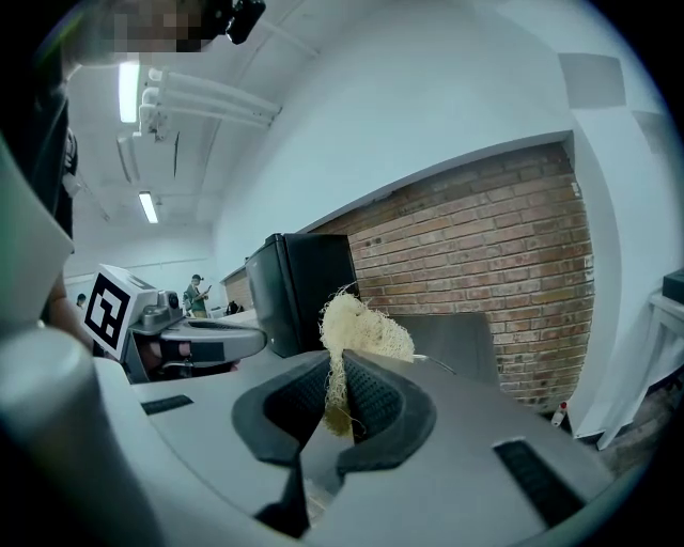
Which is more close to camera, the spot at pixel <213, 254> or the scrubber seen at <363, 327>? The scrubber seen at <363, 327>
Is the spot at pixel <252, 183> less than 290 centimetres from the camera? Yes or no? Yes
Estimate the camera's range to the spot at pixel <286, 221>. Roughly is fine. About 126 centimetres
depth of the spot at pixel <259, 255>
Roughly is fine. About 61 centimetres
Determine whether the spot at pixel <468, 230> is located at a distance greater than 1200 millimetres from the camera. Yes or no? No
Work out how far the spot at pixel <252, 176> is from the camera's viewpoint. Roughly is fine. About 168 centimetres
